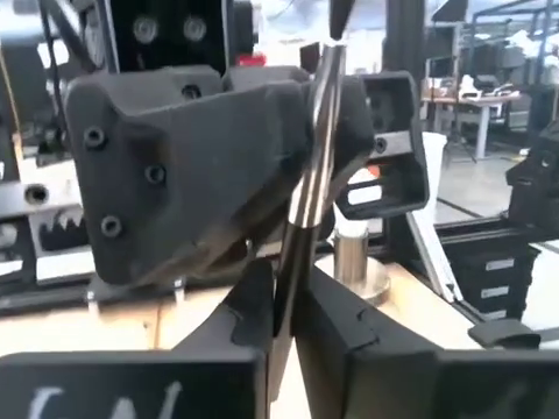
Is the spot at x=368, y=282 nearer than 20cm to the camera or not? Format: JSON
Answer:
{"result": false}
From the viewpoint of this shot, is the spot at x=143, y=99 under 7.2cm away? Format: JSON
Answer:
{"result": false}
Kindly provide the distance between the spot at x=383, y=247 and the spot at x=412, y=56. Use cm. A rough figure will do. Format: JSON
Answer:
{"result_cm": 25}
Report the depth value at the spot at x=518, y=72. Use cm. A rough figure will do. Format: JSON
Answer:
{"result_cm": 420}
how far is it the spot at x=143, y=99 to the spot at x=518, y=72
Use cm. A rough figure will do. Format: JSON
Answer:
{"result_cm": 504}
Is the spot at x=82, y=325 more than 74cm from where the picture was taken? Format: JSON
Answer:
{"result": false}
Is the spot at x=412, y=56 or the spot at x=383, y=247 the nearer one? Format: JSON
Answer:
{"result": "spot at x=412, y=56"}
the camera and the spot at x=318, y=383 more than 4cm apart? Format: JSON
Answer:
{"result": true}
